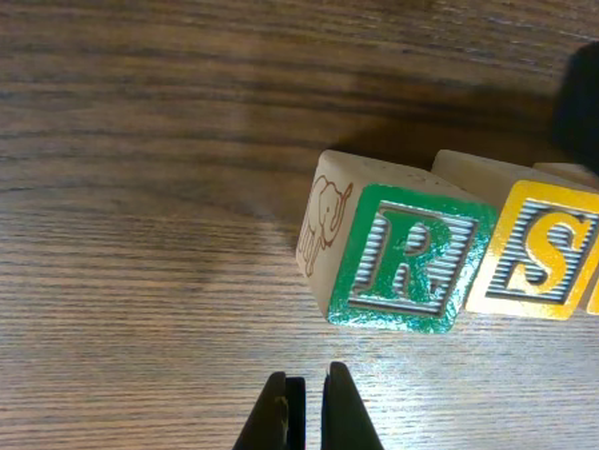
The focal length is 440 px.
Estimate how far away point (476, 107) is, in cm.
11.0
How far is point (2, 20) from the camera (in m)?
0.083
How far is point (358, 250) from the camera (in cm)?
8.3
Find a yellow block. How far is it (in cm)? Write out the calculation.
Position in the image: (558, 220)
Opposite edges: (521, 316), (571, 189)
Size in the image = sqrt((571 - 521)**2 + (316 - 189)**2) = 136 px
Actual size ~ 2.9 cm
Depth = focal length * actual size / size in the image = 440 * 2.9 / 136 = 9.4 cm
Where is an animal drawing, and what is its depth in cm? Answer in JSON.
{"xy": [327, 202], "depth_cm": 9.5}
